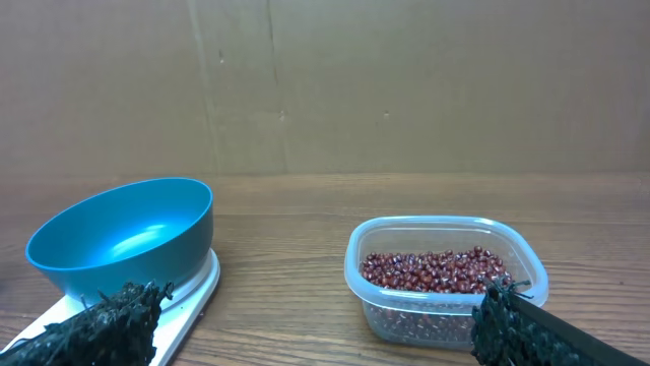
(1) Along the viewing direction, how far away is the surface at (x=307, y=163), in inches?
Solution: Roughly 25.5 in.
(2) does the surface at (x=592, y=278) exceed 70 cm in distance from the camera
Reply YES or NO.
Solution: NO
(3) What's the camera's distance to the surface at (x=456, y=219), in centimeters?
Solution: It's about 33.6 cm away.
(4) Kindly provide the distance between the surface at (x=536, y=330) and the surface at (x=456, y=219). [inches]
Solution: It comes to 11.0 in.
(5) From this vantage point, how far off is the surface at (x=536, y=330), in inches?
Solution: Approximately 2.8 in.
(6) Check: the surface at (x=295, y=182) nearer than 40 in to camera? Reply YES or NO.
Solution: YES
